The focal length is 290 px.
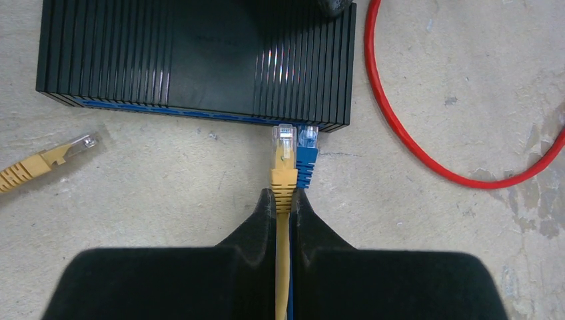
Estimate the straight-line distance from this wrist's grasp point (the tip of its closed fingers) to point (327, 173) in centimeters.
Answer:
4.2

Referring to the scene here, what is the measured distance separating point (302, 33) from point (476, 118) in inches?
5.58

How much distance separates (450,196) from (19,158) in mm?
249

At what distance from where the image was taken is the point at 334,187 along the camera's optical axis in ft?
0.578

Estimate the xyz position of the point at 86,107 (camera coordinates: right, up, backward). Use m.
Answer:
(-0.101, 0.028, -0.144)

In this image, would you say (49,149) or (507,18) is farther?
(507,18)

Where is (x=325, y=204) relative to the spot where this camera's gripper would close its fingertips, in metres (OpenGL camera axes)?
(0.025, 0.002, -0.027)

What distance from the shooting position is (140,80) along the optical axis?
0.417ft

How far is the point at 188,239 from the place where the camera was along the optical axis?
0.511 feet

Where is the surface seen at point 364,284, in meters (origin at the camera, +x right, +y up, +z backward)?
(0.008, -0.013, -0.032)

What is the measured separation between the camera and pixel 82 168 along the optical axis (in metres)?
0.144

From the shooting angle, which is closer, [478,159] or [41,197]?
[41,197]

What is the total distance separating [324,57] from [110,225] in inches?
5.45

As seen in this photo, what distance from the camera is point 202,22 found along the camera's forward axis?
0.134 metres

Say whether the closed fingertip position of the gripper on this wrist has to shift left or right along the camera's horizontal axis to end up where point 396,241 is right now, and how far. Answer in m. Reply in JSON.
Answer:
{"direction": "right", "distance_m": 0.072}

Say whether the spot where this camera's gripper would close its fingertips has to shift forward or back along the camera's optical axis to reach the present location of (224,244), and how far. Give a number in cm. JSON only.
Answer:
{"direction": "back", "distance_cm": 6.9}

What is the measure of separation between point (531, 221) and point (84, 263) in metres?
0.276

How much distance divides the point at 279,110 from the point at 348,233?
88 mm

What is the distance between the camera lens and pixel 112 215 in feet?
0.482

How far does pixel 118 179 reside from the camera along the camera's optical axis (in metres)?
0.148

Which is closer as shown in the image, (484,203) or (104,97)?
(104,97)

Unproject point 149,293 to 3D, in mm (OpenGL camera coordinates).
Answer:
(-15, -14, -31)

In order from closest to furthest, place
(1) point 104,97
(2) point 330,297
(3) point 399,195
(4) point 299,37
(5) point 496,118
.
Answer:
(2) point 330,297
(1) point 104,97
(4) point 299,37
(3) point 399,195
(5) point 496,118

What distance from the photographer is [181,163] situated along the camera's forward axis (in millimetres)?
155

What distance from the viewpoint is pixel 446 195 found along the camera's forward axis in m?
0.196

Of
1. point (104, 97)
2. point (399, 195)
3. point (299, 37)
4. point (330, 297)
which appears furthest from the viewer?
point (399, 195)

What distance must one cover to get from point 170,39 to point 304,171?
0.089 meters
